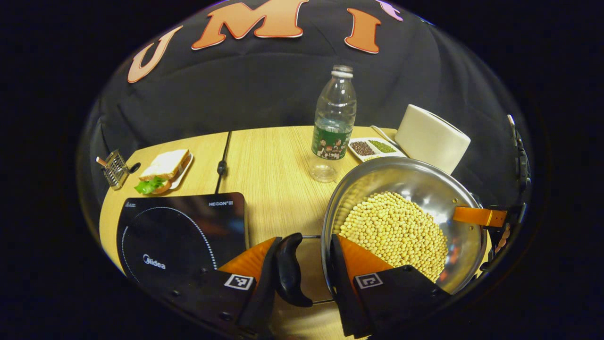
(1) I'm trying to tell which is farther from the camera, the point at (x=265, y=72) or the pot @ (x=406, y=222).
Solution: the point at (x=265, y=72)
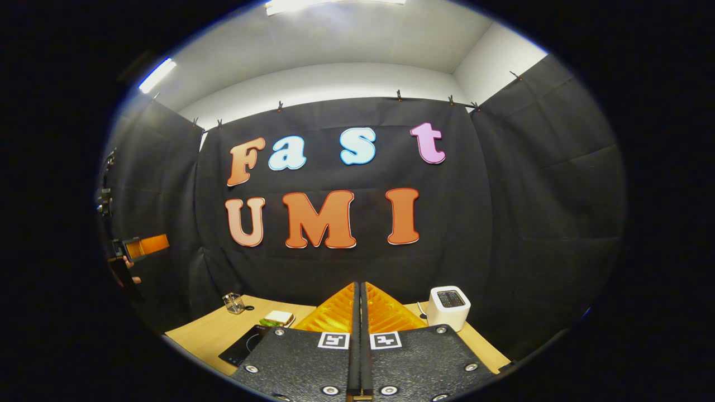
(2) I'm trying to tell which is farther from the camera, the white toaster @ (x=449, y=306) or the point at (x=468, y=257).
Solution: the point at (x=468, y=257)
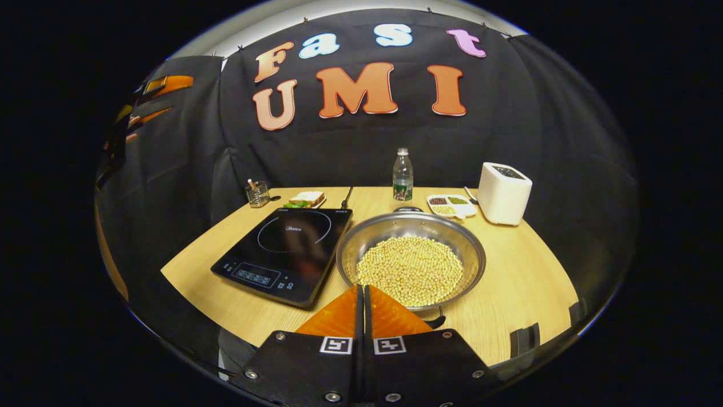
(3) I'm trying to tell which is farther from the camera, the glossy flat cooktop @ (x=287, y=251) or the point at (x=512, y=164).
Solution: the point at (x=512, y=164)
